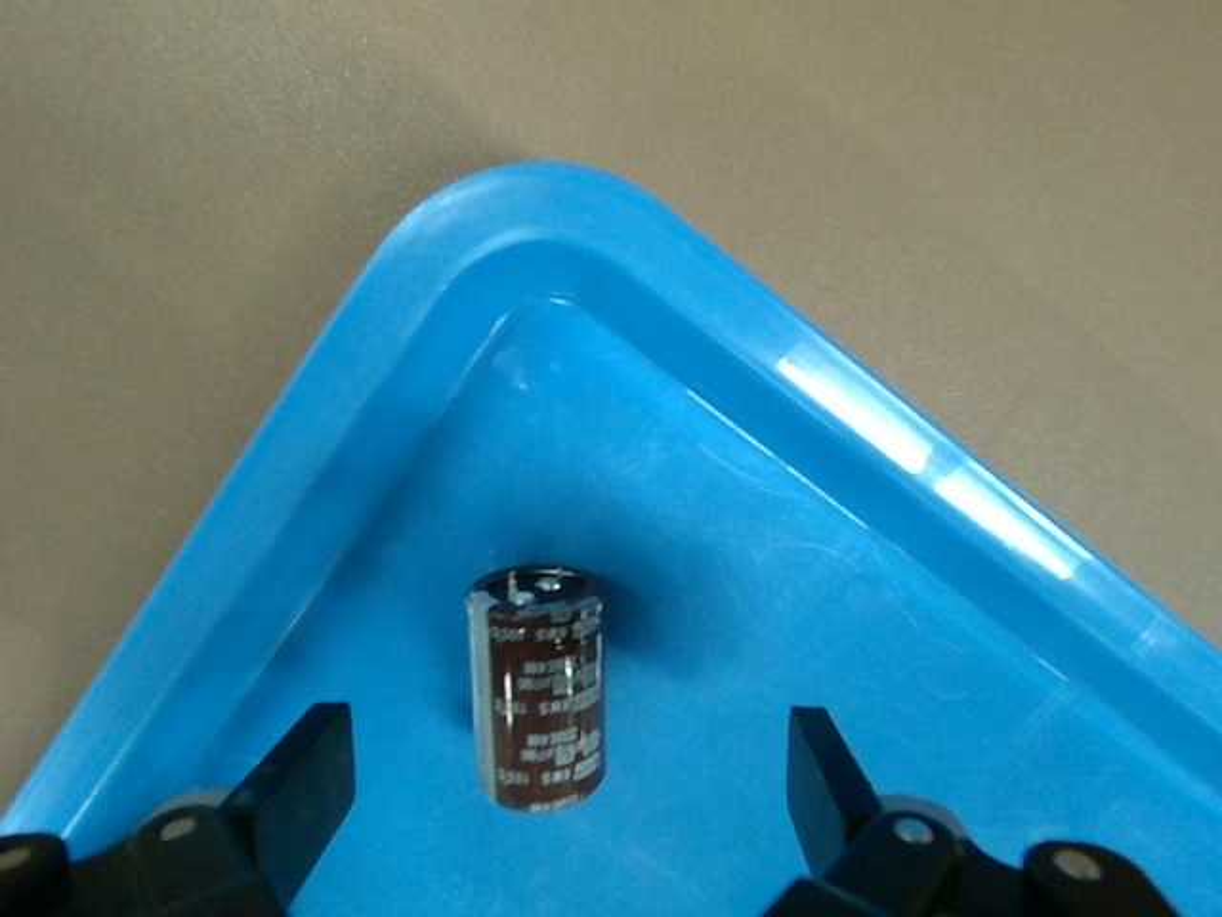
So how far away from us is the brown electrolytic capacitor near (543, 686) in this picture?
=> 15.1 cm
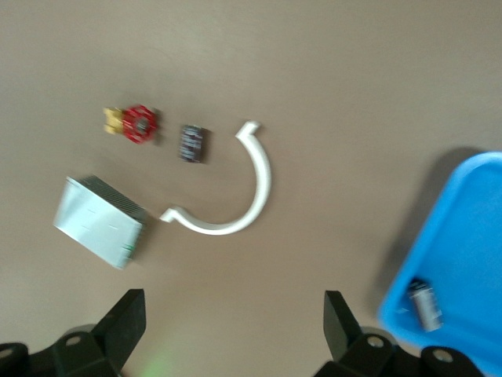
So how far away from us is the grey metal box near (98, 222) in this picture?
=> 46.6 cm
